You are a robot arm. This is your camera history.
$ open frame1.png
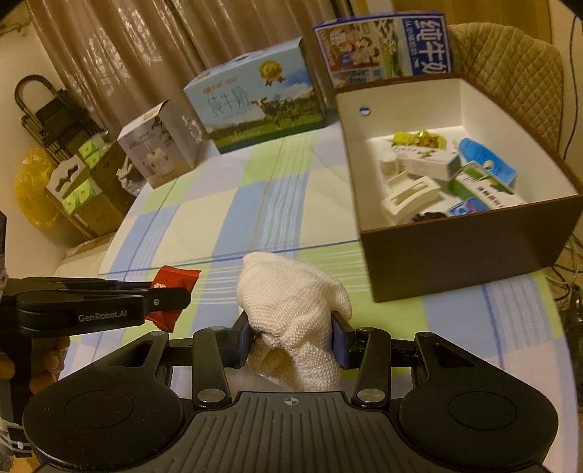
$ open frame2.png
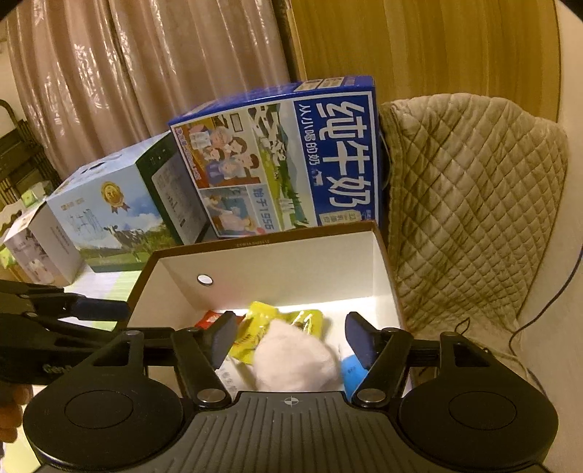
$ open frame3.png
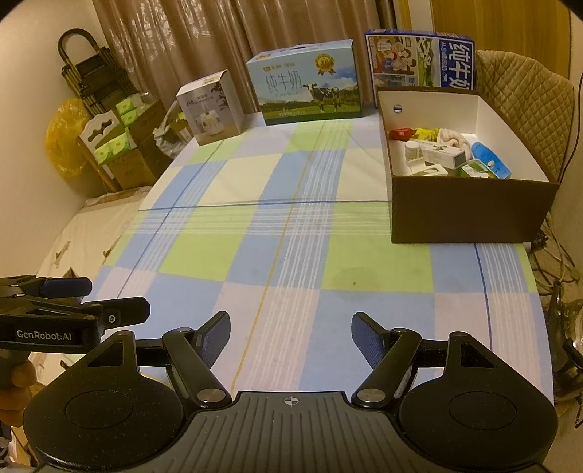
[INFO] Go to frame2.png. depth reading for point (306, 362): 235 mm
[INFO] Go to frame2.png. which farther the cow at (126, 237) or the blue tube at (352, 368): The cow
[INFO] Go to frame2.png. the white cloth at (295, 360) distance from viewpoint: 235 mm
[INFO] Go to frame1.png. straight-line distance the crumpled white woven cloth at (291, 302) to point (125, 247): 565 mm
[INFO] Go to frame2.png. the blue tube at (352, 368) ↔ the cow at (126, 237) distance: 400 mm
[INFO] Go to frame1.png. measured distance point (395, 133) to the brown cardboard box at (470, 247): 342 mm
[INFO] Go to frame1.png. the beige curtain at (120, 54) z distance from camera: 1079 mm
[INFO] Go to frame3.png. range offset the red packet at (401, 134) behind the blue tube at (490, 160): 116 mm
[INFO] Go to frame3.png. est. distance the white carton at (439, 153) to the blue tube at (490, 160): 124 mm
